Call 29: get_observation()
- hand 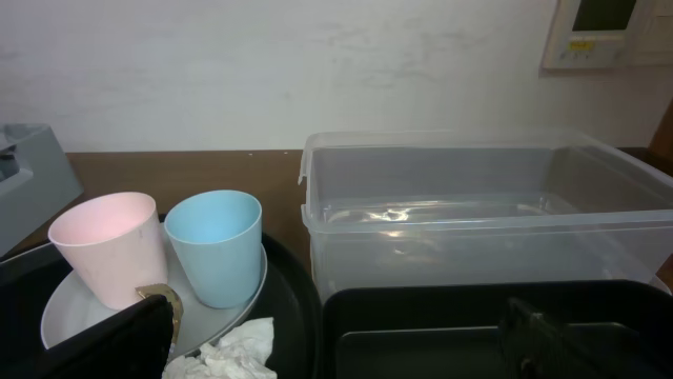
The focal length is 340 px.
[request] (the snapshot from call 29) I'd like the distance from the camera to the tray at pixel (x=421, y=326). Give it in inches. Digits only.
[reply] 11.3
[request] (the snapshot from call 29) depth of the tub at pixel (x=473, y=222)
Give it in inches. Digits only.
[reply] 9.8
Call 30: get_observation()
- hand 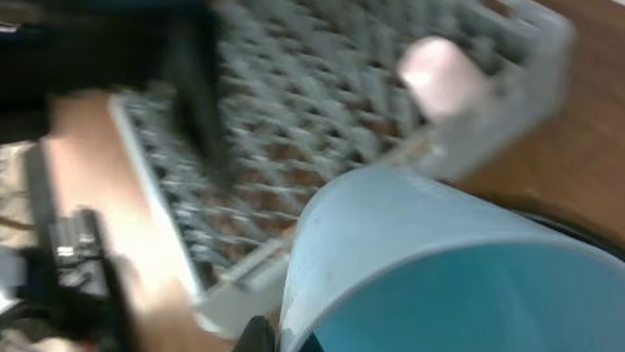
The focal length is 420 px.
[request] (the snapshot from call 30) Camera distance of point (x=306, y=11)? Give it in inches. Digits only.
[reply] 26.7
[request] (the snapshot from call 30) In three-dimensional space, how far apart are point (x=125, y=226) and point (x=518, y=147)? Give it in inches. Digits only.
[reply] 21.4
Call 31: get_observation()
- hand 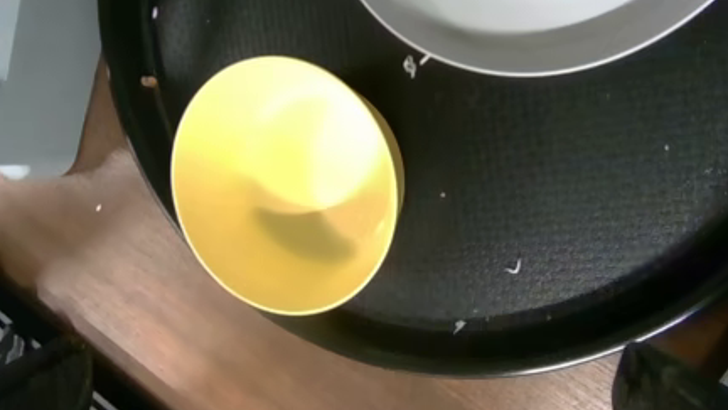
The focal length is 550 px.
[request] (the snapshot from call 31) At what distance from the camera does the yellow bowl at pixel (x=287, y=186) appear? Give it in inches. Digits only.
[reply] 11.9
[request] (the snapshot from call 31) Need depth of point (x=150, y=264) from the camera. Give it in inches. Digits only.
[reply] 14.3
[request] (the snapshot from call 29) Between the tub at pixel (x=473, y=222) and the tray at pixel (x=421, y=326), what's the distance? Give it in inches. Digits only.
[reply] 4.1
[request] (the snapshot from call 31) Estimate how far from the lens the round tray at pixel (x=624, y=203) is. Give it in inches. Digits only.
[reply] 9.5
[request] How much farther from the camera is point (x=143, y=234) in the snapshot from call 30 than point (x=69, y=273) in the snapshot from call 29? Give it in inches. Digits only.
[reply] 9.8
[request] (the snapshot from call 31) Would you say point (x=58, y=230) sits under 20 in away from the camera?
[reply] Yes.
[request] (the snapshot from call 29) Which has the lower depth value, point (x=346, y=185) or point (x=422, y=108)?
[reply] point (x=346, y=185)
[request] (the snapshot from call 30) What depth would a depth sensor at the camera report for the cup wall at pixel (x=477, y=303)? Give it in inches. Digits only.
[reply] 4.9
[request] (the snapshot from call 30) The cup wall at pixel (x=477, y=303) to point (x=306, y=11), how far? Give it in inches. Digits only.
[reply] 24.9
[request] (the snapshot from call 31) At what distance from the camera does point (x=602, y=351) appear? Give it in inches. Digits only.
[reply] 9.5
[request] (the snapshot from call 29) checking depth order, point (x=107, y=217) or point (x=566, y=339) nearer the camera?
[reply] point (x=566, y=339)
